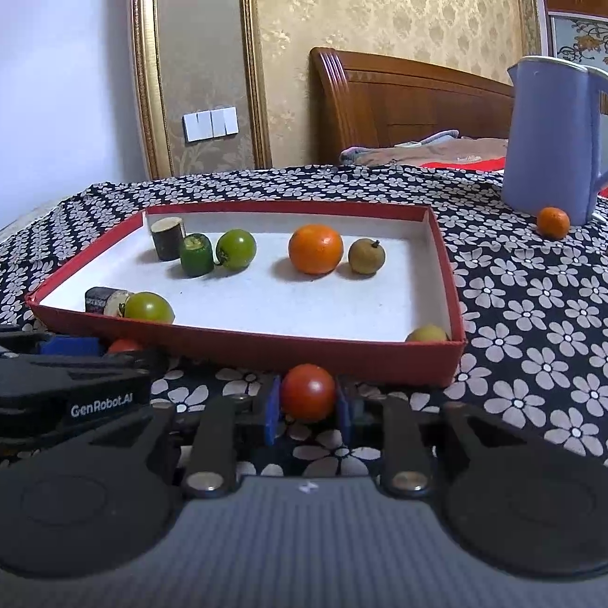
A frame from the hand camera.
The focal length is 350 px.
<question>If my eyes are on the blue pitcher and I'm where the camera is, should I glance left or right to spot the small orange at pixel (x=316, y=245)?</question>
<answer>Left.</answer>
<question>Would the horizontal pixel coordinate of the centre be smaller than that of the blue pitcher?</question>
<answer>Yes.</answer>
